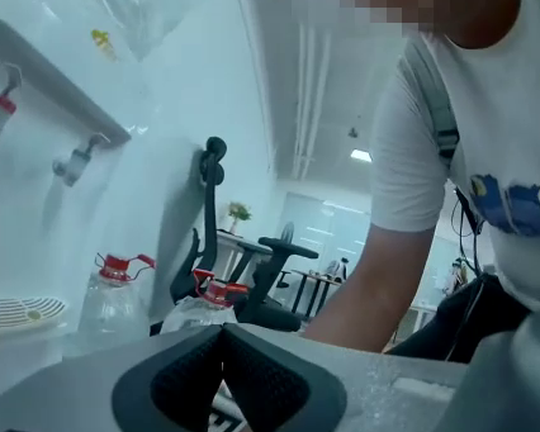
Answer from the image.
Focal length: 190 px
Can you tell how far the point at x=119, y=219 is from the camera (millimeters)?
The point at x=119, y=219 sits about 525 mm away.
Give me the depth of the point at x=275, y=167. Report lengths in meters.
3.803 m from the camera.
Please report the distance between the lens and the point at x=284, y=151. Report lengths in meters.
Close to 3.616 m.
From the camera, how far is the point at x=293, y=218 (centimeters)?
422.7 cm from the camera.
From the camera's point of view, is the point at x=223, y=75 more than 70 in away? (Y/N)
N
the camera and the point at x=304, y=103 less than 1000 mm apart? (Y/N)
N
